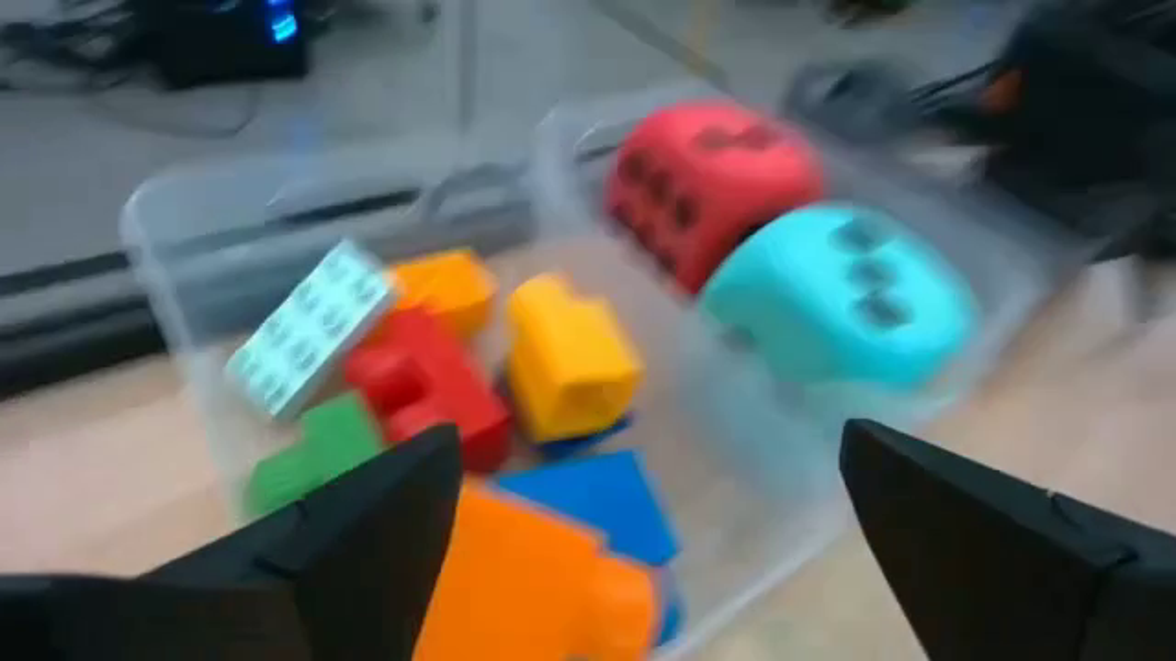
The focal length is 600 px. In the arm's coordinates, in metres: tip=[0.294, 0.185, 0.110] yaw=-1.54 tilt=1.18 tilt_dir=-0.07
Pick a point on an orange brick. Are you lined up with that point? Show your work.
Orange brick: at (542, 588)
Where the gripper would land, going straight down: (578, 578)
Error right in the image ~ -0.008 m
Error up in the image ~ -0.002 m
Image right, in the arm's axes = (cos(yaw), sin(yaw)) = (cos(-1.54), sin(-1.54)) = (0.031, -1.000)
Image up, in the arm's axes = (-sin(yaw), cos(yaw)) = (1.000, 0.031)
Move = error right * image right + error up * image up = -0.008 * (0.031, -1.000) + (-0.002) * (1.000, 0.031) = (-0.002, 0.008) m
Target = tip + move = (0.294, 0.185) + (-0.002, 0.008) = (0.292, 0.193) m
Length of the move = sqrt((-0.002)**2 + 0.008**2) = 0.008 m
Lined up (within 0.02 m)? 0.008 < 0.02, so yes
